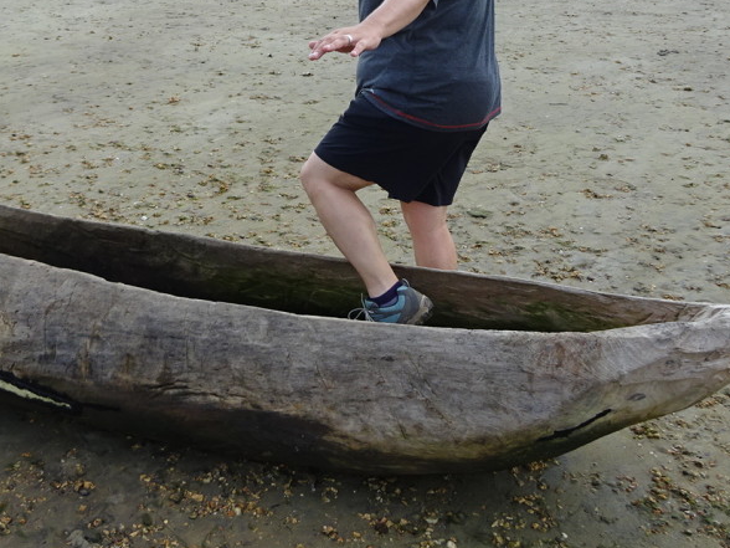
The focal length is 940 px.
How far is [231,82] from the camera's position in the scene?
6583mm

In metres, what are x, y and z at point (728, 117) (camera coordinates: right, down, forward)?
(2.13, -0.93, 5.75)

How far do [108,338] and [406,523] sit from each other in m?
0.99

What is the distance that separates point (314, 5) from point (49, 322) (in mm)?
6414

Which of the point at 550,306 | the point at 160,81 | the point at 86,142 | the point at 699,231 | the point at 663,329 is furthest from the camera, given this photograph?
the point at 160,81

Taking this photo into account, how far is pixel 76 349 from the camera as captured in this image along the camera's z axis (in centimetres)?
272

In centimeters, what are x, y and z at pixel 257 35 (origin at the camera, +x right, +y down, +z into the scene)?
(-89, -200, 772)

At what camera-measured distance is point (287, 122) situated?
230 inches

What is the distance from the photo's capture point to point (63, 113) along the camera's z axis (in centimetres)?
603

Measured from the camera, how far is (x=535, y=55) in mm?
7065

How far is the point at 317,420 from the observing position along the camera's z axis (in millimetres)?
2587

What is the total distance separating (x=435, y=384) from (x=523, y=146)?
321 cm

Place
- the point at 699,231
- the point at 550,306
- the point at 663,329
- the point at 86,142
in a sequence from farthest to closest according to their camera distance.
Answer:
1. the point at 86,142
2. the point at 699,231
3. the point at 550,306
4. the point at 663,329

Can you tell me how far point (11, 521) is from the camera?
8.73ft

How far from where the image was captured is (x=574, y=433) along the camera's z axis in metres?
2.51

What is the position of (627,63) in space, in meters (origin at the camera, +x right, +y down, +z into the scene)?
(1.85, -1.49, 6.78)

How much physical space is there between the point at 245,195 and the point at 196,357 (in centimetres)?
230

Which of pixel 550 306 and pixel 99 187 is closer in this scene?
pixel 550 306

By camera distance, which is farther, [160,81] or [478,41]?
[160,81]

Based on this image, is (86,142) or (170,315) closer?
(170,315)

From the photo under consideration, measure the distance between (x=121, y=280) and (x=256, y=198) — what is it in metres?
1.45

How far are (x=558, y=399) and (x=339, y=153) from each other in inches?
37.2

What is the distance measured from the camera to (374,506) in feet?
9.00
